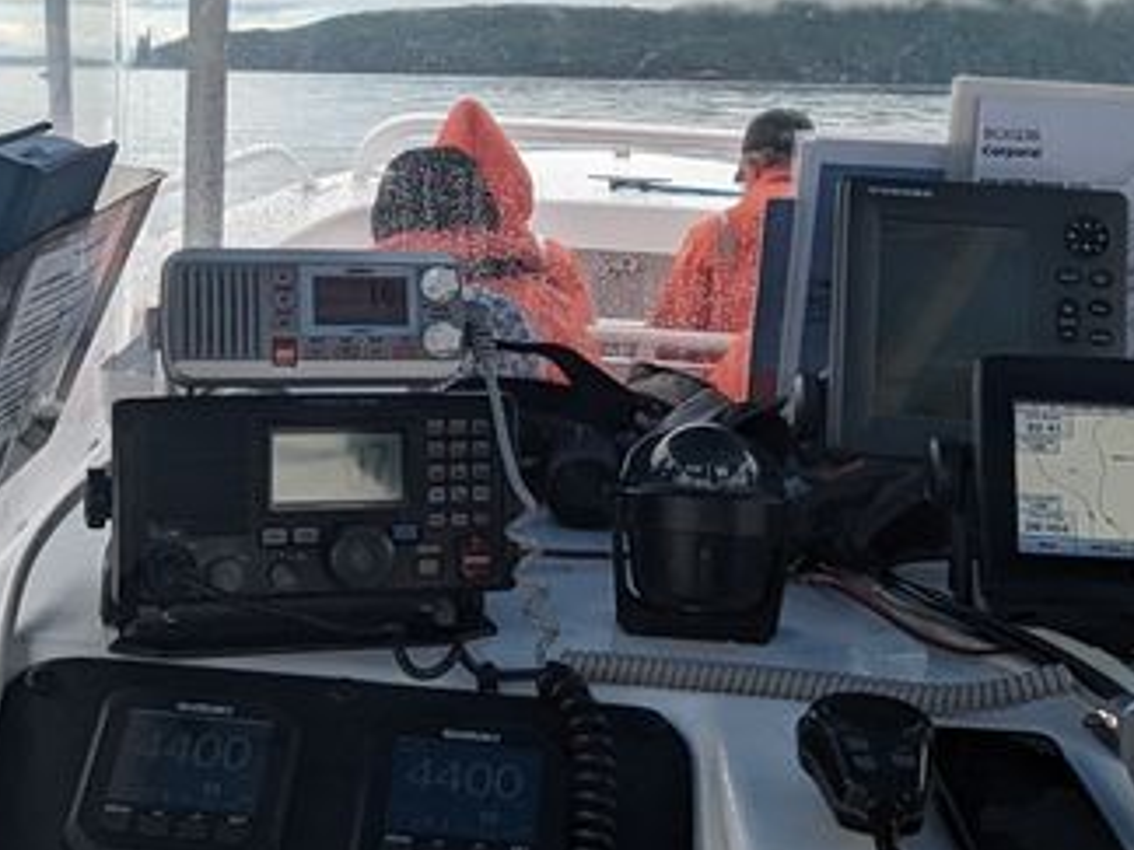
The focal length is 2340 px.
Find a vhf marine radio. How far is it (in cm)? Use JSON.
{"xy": [302, 515], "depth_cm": 106.0}
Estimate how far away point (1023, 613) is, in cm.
109.9
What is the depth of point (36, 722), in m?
1.023
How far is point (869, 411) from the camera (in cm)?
141.6
